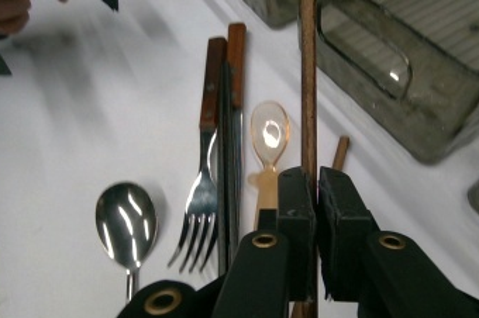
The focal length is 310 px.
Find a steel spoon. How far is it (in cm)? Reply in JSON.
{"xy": [126, 211], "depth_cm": 18.2}
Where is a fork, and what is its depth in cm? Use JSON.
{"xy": [200, 220], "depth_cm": 18.9}
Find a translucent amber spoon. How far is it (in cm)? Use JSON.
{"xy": [271, 125], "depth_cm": 22.2}
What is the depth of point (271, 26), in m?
0.277
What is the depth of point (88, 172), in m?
0.219
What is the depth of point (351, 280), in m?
0.074
